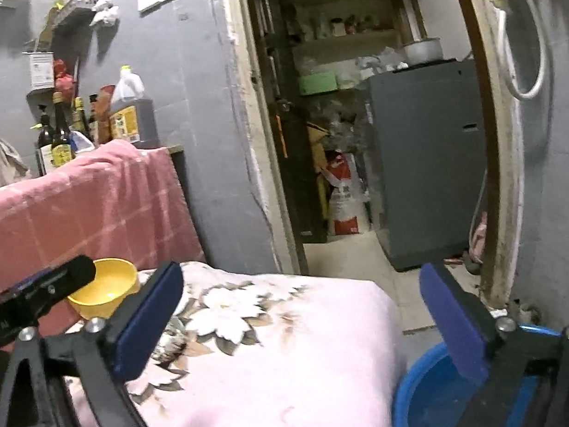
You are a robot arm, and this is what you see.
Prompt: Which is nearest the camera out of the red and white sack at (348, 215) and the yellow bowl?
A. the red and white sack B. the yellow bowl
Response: B

